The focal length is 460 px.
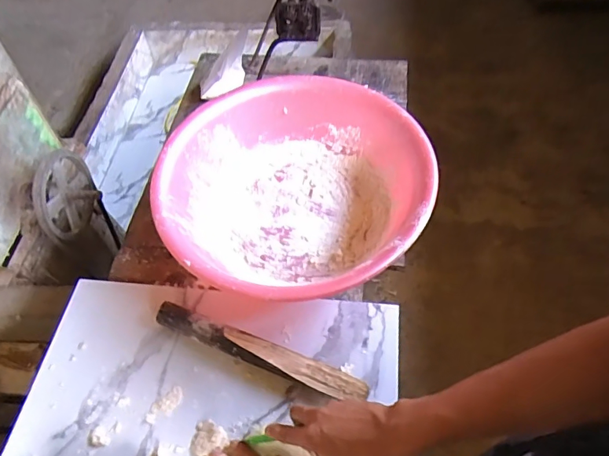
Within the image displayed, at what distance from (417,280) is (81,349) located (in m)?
1.239

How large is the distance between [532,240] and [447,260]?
351mm

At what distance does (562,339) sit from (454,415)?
0.377 ft

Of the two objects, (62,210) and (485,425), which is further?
(62,210)

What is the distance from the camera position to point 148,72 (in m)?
2.324

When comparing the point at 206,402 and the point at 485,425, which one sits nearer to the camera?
the point at 485,425

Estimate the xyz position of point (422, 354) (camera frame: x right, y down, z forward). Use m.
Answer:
(0.382, 0.408, 1.479)

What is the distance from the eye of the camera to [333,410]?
1.597 feet

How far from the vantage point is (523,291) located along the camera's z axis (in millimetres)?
1651

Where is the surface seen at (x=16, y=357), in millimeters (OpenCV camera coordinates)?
(-646, 290, 1029)

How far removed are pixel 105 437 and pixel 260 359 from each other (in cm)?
21.8

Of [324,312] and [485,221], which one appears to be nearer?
[324,312]

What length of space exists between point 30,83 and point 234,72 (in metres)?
1.991

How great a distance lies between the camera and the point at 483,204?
6.072 feet

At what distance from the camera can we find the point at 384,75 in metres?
1.001

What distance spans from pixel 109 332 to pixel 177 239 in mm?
176

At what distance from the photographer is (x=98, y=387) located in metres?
0.624

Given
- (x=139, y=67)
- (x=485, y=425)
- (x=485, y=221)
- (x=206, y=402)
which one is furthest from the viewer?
(x=139, y=67)

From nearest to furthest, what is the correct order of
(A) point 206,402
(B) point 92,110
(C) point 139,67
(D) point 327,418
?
(D) point 327,418, (A) point 206,402, (B) point 92,110, (C) point 139,67

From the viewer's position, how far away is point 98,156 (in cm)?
189.0

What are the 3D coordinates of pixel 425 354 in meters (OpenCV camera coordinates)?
(0.389, 0.408, 1.479)

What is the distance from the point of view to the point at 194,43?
7.368 ft

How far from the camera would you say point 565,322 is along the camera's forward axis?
5.188 ft
